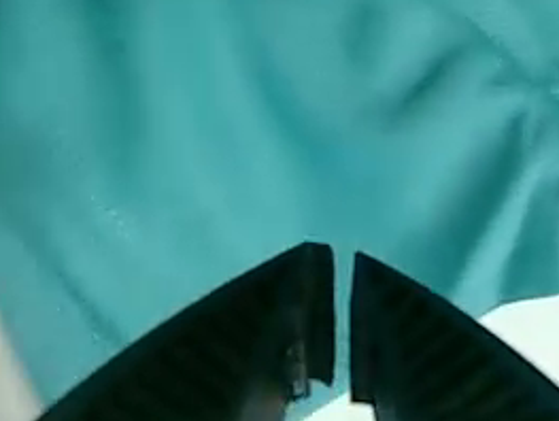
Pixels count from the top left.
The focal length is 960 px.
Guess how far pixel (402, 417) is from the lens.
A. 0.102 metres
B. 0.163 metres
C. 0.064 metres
A
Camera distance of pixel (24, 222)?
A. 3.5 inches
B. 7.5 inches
B
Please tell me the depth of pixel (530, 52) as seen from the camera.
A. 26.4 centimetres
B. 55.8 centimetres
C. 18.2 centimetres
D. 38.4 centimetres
C
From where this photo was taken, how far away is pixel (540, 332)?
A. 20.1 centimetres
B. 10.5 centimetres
A
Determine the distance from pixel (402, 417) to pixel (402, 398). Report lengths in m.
0.003 metres.
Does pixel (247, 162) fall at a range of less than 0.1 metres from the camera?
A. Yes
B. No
B
